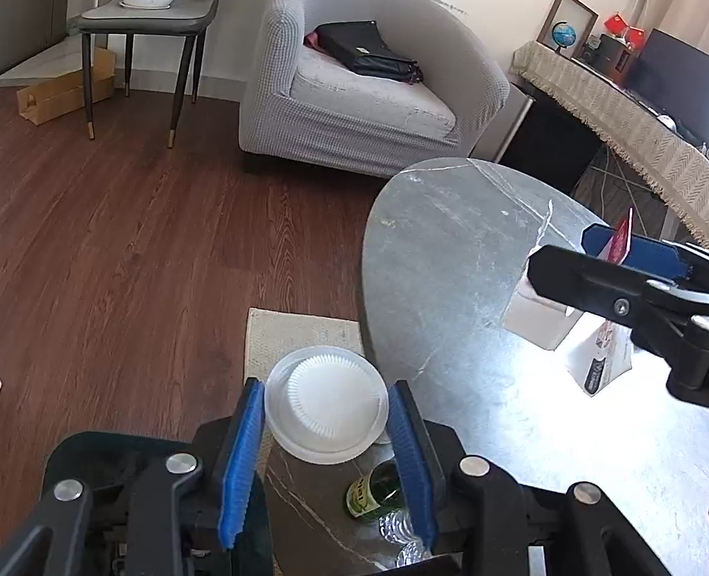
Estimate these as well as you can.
the point at (553, 178) observed depth - 158.6 cm
farthest of the point at (16, 334) and the point at (610, 253) - The point at (16, 334)
spatial distance the point at (610, 253) to the point at (201, 489) - 18.3 cm
distance camera to the point at (201, 489) - 7.3 cm
the point at (300, 218)/the point at (310, 451) farther from lens - The point at (300, 218)
